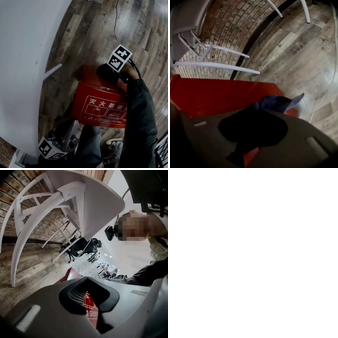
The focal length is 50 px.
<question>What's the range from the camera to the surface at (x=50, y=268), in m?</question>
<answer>0.72</answer>
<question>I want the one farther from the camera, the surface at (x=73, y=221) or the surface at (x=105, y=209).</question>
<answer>surface at (x=73, y=221)</answer>
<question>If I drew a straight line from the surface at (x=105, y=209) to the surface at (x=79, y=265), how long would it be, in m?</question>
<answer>2.04</answer>
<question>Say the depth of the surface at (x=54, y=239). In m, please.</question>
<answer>1.21</answer>
